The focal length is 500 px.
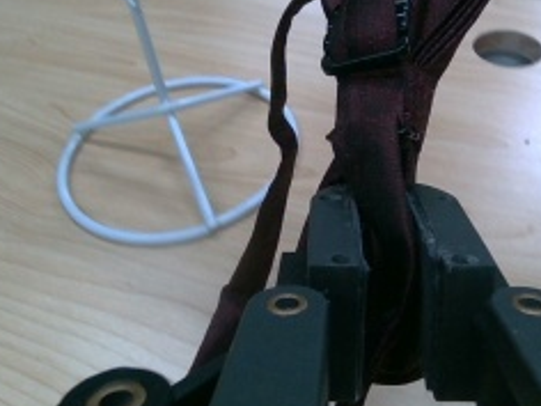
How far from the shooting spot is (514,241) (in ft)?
0.736

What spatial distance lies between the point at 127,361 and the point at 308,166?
0.133 metres

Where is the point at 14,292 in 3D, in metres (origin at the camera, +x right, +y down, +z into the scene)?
(-0.117, 0.042, 0.250)

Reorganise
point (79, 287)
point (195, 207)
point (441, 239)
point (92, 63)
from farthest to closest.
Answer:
point (92, 63) → point (195, 207) → point (79, 287) → point (441, 239)

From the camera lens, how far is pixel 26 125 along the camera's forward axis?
0.337 meters

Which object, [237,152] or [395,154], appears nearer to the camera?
[395,154]

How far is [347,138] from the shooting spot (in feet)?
0.303

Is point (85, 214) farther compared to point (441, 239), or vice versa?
point (85, 214)

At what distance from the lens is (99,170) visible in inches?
11.75

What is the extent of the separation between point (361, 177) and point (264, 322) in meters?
0.036

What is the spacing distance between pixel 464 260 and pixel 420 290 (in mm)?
12

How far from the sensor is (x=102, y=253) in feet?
0.844

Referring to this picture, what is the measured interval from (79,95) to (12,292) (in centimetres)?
15.5

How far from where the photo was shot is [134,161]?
0.984 ft

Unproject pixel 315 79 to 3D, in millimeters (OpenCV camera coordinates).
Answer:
(31, -83, 334)

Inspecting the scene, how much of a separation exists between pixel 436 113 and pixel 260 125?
0.356ft

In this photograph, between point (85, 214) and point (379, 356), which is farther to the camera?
point (85, 214)

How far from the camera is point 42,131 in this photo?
1.082 feet

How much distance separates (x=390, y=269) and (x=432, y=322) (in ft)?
0.051

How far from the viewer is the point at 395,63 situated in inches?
3.45

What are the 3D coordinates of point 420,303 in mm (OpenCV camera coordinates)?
(26, 17, 83)

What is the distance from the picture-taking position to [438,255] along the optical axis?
7.4cm

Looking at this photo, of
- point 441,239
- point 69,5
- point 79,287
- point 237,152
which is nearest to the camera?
point 441,239
